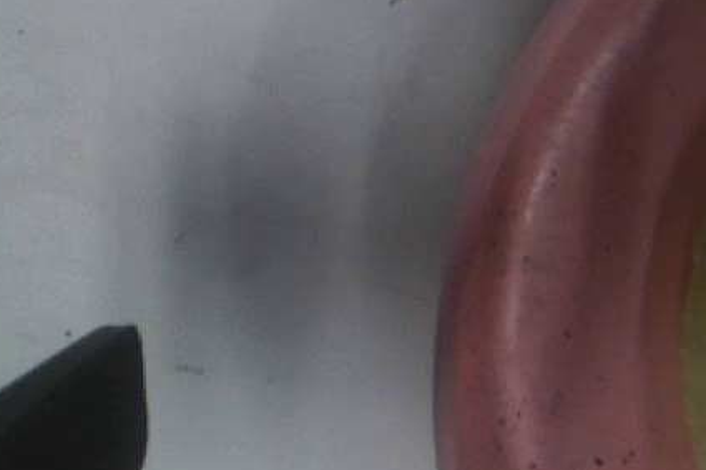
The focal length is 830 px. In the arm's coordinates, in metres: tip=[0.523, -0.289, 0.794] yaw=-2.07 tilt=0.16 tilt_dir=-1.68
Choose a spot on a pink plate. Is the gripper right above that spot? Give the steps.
Pink plate: pixel (698, 12)
Where the gripper would land: (417, 265)
Error right in the picture: about 0.044 m
Error up in the picture: about 0.050 m
Picture right, in the arm's axes = (cos(yaw), sin(yaw)) = (cos(-2.07), sin(-2.07)) = (-0.479, -0.878)
Picture up, in the arm's axes = (-sin(yaw), cos(yaw)) = (0.878, -0.479)
Move = error right * picture right + error up * picture up = 0.044 * (-0.479, -0.878) + 0.050 * (0.878, -0.479) = (0.023, -0.063) m
New position = tip + move = (0.523, -0.289) + (0.023, -0.063) = (0.546, -0.352) m
Length of the move = sqrt(0.023^2 + (-0.063)^2) = 0.067 m
Lined up (within 0.02 m)? 0.067 >= 0.02, so no
